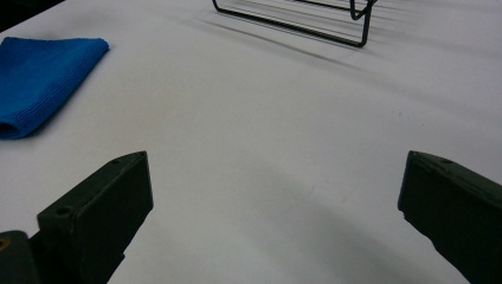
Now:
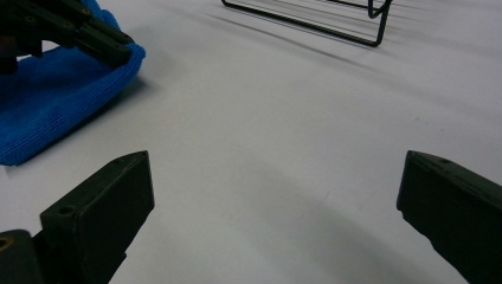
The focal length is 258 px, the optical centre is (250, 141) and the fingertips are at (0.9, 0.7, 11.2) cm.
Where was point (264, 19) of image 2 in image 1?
[254, 23]
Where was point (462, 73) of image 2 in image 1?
[443, 71]
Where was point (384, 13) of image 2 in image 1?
[367, 15]
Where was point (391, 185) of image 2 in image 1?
[381, 179]
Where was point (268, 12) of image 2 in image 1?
[257, 16]
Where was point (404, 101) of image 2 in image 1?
[388, 98]
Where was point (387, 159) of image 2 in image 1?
[373, 154]
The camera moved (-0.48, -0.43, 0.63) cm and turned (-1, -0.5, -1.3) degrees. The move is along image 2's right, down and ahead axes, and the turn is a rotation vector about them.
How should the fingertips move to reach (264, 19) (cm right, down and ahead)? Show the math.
In image 1: (254, 23)
Lens distortion: small
Corrected for the turn = (254, 23) rotated by (1, 0.5, 1.3) degrees = (259, 18)
Shift in x = 259 - 264 = -5 px, too small to triangulate
Depth ~ 27.9 cm
Right of the camera = (x - centre x) * depth / focal length = (264 - 250) * 27.9 / 258 = 1.5 cm
Down from the camera = (y - centre y) * depth / focal length = (19 - 141) * 27.9 / 258 = -13.2 cm
Offset = (right, down, depth) - fingertips = (1.5, -13.2, 27.9) - (0.9, 0.7, 11.2) = (0.6, -13.9, 16.7) cm
Between the fingers? no
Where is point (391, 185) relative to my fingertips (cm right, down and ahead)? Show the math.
In image 1: (381, 179)
Lens distortion: small
Corrected for the turn = (381, 179) rotated by (1, 0.5, 1.3) degrees = (383, 178)
Shift in x = 383 - 391 = -8 px, too small to triangulate
Depth ~ 14.4 cm
Right of the camera = (x - centre x) * depth / focal length = (391 - 250) * 14.4 / 258 = 7.9 cm
Down from the camera = (y - centre y) * depth / focal length = (185 - 141) * 14.4 / 258 = 2.5 cm
Offset = (right, down, depth) - fingertips = (7.9, 2.5, 14.4) - (0.9, 0.7, 11.2) = (7.0, 1.8, 3.2) cm
Between the fingers? no
